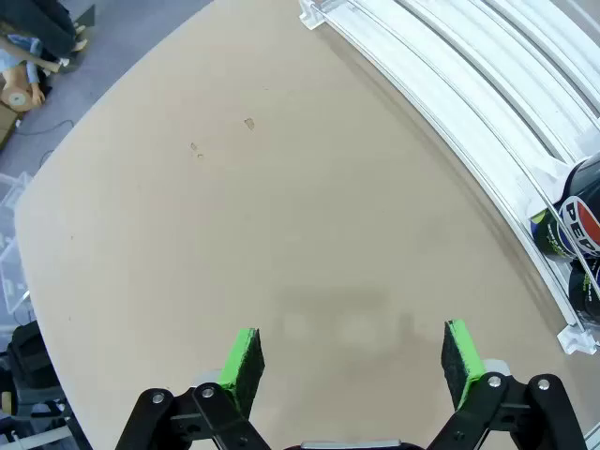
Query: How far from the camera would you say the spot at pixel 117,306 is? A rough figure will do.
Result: Close to 30 centimetres.
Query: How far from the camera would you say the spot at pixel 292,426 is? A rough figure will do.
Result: Close to 24 centimetres.
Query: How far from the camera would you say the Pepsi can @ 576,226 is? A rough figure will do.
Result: Close to 14 centimetres.
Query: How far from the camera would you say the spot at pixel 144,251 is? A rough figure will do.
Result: Close to 30 centimetres.
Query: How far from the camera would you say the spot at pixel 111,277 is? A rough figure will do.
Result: Close to 31 centimetres.
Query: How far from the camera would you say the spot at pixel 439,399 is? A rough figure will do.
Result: Close to 22 centimetres.
